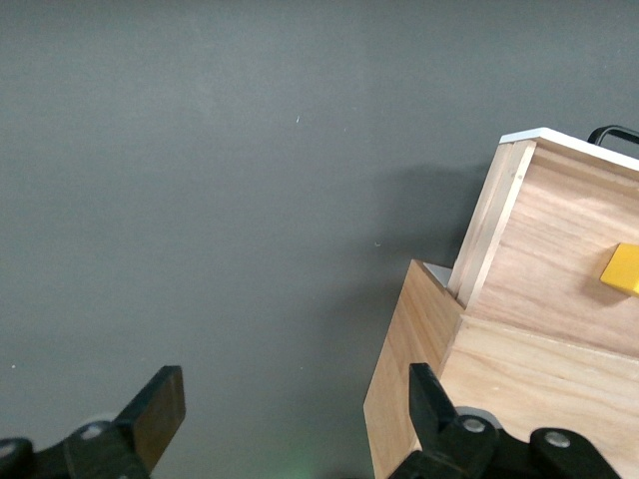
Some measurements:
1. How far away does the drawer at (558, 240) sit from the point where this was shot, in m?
The depth is 0.437 metres.
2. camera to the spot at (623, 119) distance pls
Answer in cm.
Estimated at 52.1 centimetres.
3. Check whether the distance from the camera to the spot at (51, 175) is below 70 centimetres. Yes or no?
Yes.
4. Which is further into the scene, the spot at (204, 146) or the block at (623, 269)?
Looks like the spot at (204, 146).
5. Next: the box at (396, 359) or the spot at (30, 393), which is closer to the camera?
The closer one is the box at (396, 359).
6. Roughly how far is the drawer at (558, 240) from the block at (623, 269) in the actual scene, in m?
roughly 0.074 metres
